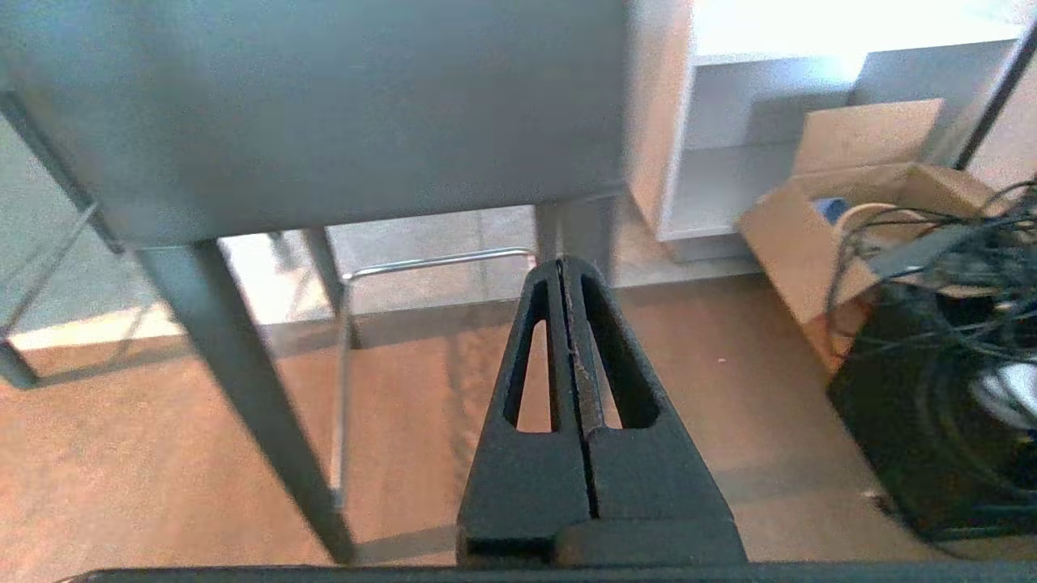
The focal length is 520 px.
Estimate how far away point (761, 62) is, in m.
1.076
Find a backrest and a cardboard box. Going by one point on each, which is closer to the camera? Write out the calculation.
Backrest: at (243, 116), depth ≈ 30.8 cm
Cardboard box: at (862, 140), depth ≈ 87.8 cm
Compare the depths: 30.8 < 87.8
Answer: backrest
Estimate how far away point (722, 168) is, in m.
1.127
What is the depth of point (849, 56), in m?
1.083
